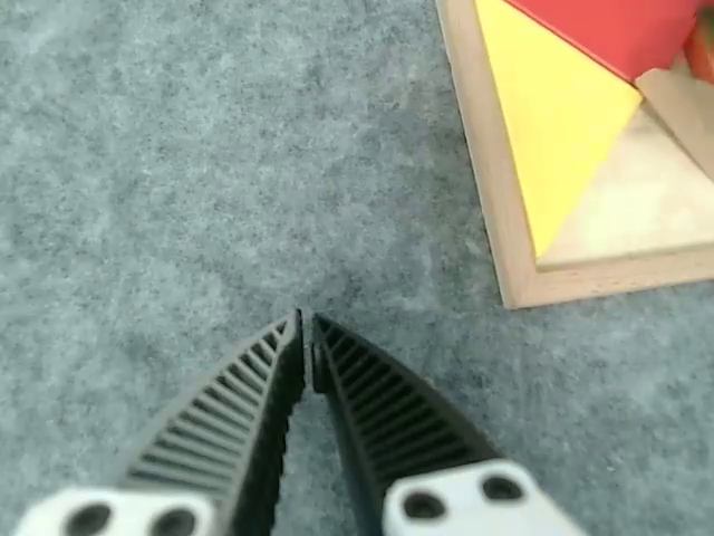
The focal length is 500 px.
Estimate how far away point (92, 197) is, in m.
0.156
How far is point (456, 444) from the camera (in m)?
0.087
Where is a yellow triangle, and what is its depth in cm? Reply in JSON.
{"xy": [566, 106], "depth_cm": 16.3}
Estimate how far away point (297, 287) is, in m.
0.154
